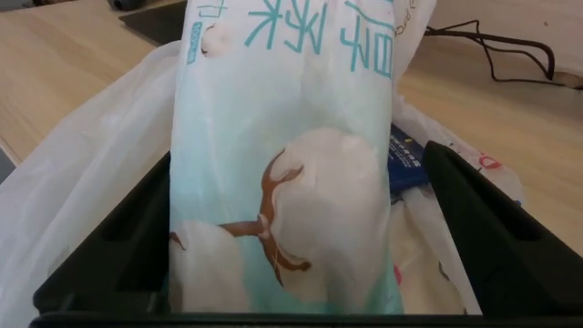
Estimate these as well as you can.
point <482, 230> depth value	8.7 centimetres
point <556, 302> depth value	6.3 centimetres
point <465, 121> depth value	29.0 centimetres
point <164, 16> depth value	46.9 centimetres
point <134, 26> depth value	44.9 centimetres
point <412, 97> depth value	31.7 centimetres
